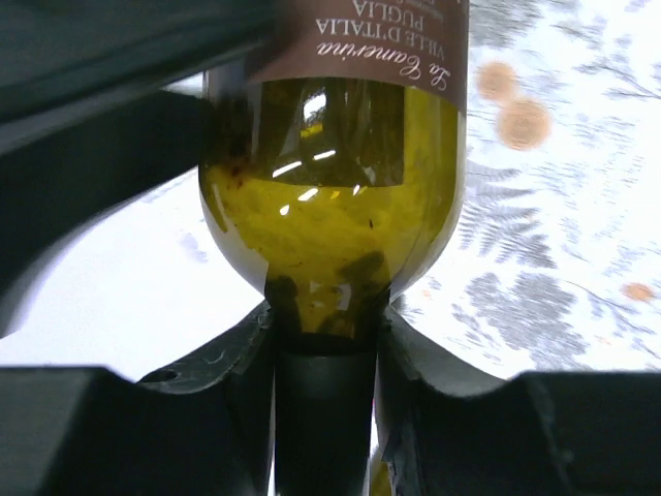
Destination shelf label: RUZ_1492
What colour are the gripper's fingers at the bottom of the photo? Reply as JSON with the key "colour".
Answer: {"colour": "black"}
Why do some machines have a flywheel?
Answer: A flywheel stores spinning energy and helps keep the machine's speed steady.
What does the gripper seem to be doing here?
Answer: Gripping a bottle by its neck
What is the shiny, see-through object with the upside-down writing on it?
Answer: It is a glass bottle with a printed label.
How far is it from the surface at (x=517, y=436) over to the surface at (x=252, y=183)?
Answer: 6.9 cm
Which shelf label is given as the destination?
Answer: RUZ_1492
